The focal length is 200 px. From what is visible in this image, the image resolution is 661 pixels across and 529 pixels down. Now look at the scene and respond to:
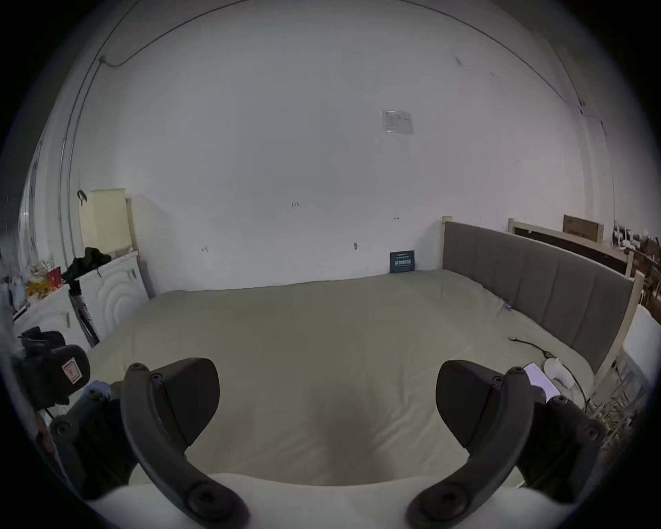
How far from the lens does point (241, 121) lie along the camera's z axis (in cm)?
91.0

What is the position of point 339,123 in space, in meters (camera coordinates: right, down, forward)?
(0.051, -0.843, 0.966)

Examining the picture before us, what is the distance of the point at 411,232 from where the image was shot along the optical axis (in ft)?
3.884

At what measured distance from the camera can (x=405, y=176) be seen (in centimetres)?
108.2

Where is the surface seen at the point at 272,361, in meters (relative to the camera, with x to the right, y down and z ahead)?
(-0.175, 0.291, 0.532)

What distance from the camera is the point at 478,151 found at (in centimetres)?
103.7

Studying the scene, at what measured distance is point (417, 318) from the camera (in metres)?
0.673

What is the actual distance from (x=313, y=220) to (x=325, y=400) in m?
0.939

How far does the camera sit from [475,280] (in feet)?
2.691

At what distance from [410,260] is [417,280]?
24.3cm

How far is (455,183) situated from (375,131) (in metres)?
0.652

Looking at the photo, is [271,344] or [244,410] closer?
[244,410]

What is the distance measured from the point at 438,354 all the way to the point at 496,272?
0.525 metres

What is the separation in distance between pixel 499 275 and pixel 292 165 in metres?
1.209

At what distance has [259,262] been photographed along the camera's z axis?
3.834ft

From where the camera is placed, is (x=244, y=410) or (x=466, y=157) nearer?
(x=244, y=410)

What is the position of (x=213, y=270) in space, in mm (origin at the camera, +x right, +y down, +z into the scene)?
(-779, 34, 1158)

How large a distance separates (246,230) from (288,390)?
95.2 cm

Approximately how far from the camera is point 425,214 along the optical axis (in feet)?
3.785

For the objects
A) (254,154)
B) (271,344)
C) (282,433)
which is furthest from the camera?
(254,154)

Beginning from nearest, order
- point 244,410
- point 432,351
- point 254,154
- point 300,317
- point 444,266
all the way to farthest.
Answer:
point 244,410, point 432,351, point 300,317, point 254,154, point 444,266

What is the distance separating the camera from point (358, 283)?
1085 millimetres
